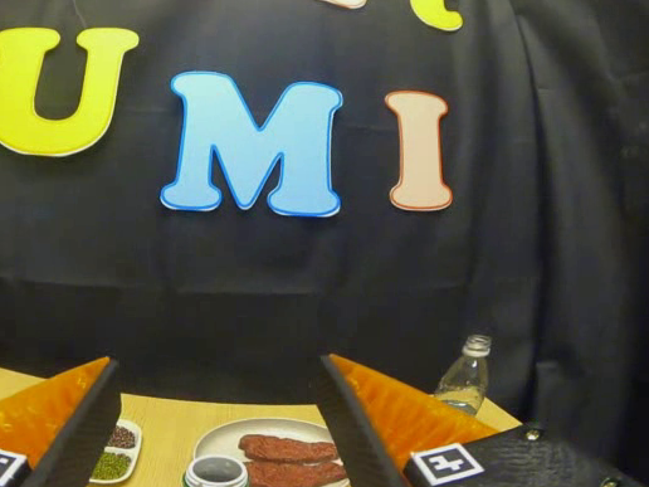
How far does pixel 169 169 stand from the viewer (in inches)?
27.11

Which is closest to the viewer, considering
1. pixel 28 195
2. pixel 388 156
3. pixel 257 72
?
pixel 28 195

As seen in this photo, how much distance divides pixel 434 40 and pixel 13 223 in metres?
1.040

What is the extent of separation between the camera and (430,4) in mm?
873

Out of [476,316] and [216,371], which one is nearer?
[216,371]

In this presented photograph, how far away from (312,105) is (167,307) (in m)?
0.524

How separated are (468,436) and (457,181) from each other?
33.90 inches

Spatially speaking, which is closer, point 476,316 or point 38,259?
point 38,259

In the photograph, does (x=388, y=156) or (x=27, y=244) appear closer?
(x=27, y=244)

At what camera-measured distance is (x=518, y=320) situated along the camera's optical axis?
2.914ft

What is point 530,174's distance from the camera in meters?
0.900

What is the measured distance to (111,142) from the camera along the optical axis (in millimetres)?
650

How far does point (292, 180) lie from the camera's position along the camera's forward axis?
0.763 m

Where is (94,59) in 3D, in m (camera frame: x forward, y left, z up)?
(0.626, 0.426, 0.405)

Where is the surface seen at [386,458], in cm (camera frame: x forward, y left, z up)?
(8.9, -1.9, -6.1)

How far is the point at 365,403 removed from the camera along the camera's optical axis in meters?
0.120

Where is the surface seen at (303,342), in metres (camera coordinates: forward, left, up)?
(0.790, 0.033, -0.224)

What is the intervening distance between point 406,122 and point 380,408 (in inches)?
32.40

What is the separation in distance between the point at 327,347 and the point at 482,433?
0.732m

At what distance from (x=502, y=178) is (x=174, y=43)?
2.619 ft

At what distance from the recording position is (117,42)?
0.637 metres

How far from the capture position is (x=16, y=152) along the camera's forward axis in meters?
0.589

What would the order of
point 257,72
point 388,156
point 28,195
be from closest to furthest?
point 28,195, point 257,72, point 388,156
